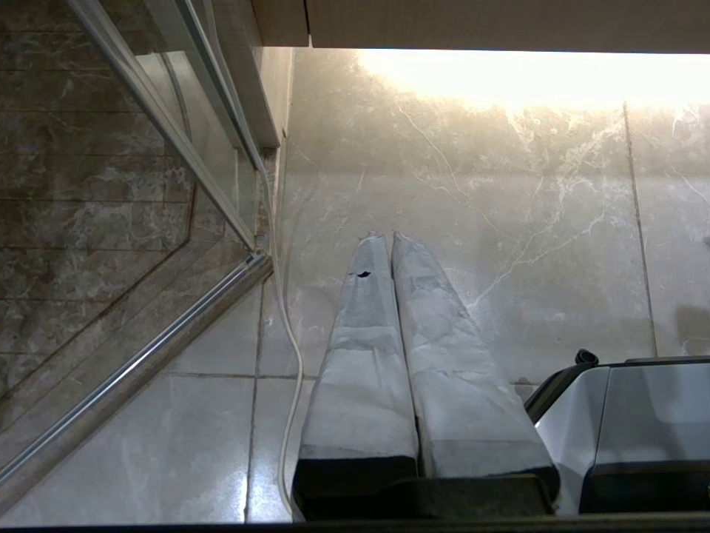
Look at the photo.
Operator: Which is the more distant of the spot at pixel x=511, y=281 and the spot at pixel x=592, y=457?
Robot: The spot at pixel x=511, y=281
Operator: The spot at pixel x=592, y=457 from the spot at pixel x=276, y=482, distance?
Robot: About 15.7 inches
Operator: Depth of the spot at pixel x=215, y=268 from the viewer?
Robot: About 27.2 inches
